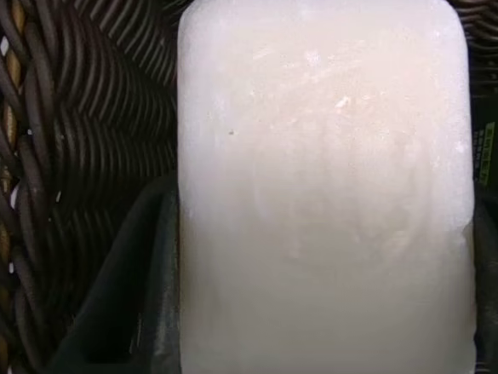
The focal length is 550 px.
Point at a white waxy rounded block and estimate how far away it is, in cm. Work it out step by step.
Pixel: (323, 185)
Edge pixels: (178, 195), (472, 188)
Apparent size = sqrt((472 - 178)^2 + (195 - 188)^2) = 294 px
Actual size: about 6.2 cm
Depth = focal length * actual size / apparent size = 550 * 6.2 / 294 = 11.6 cm
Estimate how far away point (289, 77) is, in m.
0.113
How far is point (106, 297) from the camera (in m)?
0.095
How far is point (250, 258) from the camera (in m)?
0.113
